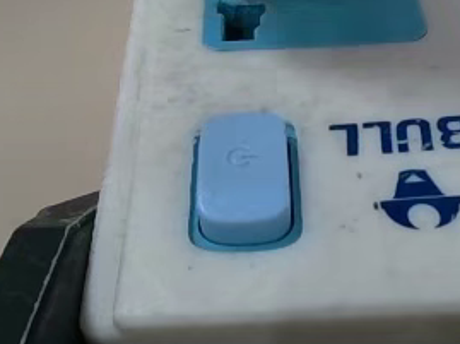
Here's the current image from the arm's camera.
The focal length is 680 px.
Quick check: width of the pale blue rocker switch at [240, 183]? In mm, please. Leave out the unit.
Answer:
12
How much is the distance from the blue BULL logo at [411, 166] to the power strip at [327, 183]? In mm, please. Leave out the unit.
Answer:
10
